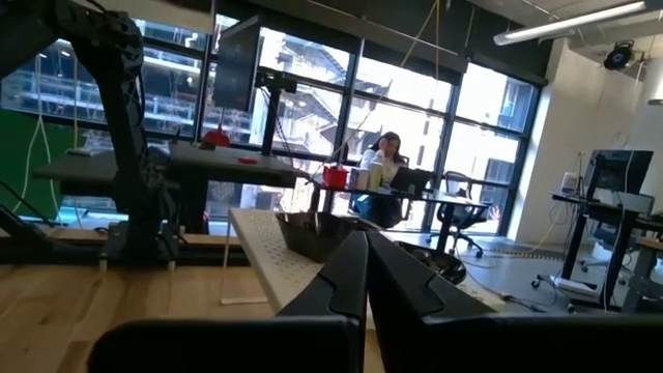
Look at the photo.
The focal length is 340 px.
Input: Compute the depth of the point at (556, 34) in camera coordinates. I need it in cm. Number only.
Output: 351.9
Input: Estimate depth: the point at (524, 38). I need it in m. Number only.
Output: 3.638
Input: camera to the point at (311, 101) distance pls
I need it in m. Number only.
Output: 3.490
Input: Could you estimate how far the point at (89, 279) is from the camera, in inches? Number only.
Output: 21.0
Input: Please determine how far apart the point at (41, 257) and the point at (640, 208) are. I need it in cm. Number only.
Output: 361.9
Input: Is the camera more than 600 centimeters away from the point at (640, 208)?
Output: No
